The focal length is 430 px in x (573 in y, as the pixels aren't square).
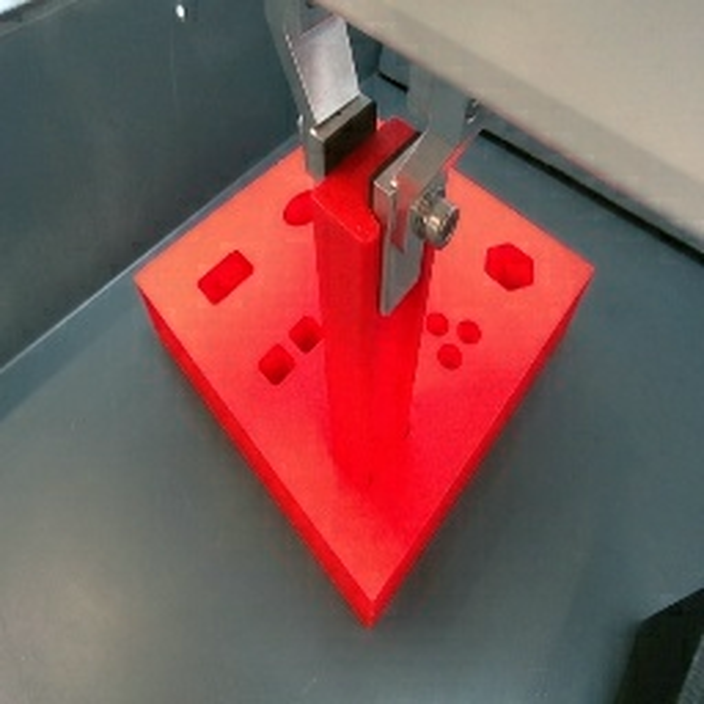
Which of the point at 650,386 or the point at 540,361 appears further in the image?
the point at 650,386

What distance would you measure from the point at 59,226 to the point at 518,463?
36.0 cm

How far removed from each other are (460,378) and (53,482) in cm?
26.9

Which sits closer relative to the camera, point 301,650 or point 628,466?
point 301,650

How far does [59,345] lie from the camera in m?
0.335

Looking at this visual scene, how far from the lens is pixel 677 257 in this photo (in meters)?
0.366

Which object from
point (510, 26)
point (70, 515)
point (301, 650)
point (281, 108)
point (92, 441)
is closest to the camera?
point (510, 26)

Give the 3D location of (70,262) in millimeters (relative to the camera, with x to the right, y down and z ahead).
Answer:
(-218, -53, 339)

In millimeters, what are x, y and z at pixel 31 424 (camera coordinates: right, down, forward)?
(-223, 39, 303)

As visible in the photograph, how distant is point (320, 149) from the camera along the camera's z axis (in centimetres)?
12.3

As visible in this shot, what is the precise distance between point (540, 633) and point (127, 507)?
25.4cm

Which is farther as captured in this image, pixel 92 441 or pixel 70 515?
pixel 92 441

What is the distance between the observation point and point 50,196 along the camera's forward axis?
1.039ft

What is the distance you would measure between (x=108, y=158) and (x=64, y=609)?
0.810ft

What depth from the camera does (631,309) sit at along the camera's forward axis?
34.1cm

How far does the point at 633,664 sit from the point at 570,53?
0.814 ft

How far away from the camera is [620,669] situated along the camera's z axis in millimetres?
228

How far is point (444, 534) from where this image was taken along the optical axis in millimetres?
263

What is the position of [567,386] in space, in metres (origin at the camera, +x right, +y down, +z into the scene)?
(0.162, 0.019, 0.309)

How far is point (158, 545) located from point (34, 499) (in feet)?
0.298

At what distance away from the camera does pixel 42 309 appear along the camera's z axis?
334 mm

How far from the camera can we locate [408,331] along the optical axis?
0.170m

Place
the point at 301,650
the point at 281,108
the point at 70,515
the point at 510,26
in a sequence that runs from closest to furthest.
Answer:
the point at 510,26, the point at 301,650, the point at 70,515, the point at 281,108
